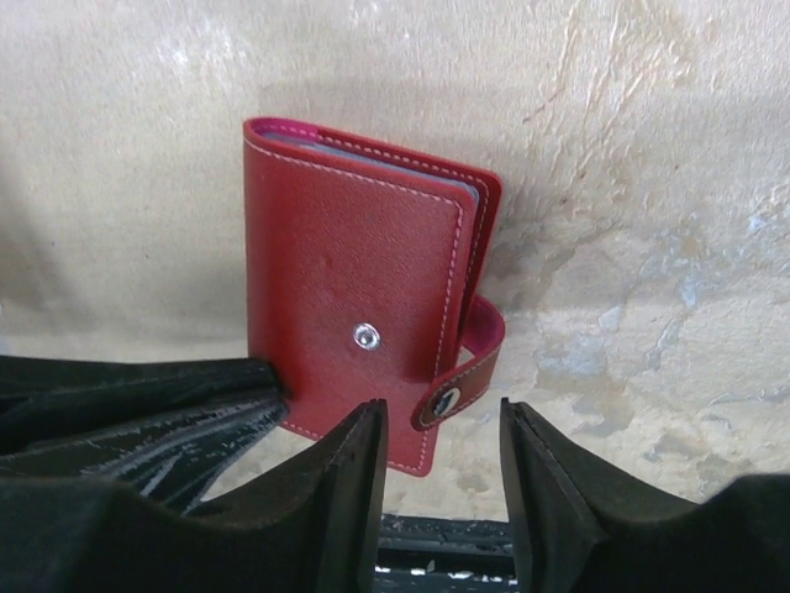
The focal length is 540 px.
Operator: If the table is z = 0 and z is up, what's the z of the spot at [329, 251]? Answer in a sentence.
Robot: Its height is 1 inch.
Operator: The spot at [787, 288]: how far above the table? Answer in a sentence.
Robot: It's 0 inches up.
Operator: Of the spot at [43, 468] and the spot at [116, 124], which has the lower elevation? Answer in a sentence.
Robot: It's the spot at [116, 124].
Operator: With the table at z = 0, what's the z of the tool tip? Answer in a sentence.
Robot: The tips are 2 inches up.
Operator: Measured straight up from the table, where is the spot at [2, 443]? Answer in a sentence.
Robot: It's 3 inches up.
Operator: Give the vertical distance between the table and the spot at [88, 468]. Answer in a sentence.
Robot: Its height is 3 inches.
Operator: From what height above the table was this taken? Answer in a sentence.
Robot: The camera is at 6 inches.
